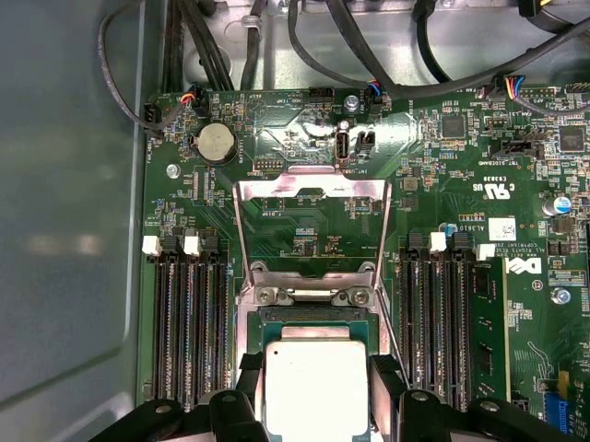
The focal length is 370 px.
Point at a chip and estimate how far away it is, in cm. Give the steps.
Pixel: (454, 123)
Endpoints: (442, 126), (465, 126)
Span in pixels = 465 - 442 = 23 px
Physical span ≈ 1.2 cm
Distance from the camera = focal length * physical span / span in pixels = 370 * 1.2 / 23 = 19.3 cm
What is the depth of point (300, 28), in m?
0.21
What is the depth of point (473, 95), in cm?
18.8
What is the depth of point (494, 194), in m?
0.18
